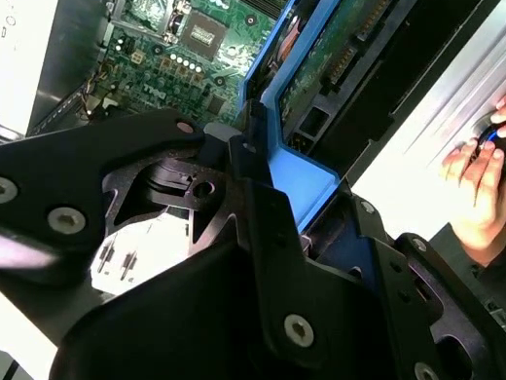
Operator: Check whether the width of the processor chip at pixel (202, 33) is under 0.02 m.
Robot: nope
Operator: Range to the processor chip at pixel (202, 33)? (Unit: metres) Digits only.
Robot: 0.407
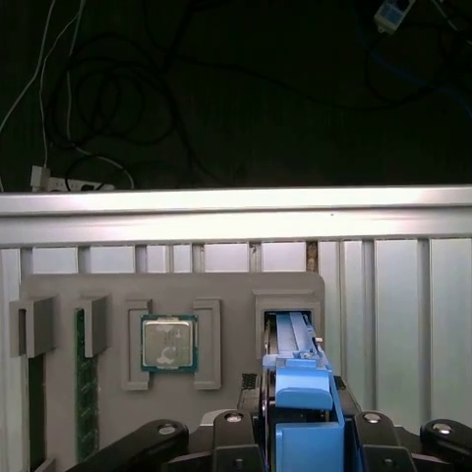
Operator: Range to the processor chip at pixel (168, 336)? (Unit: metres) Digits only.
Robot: 0.253
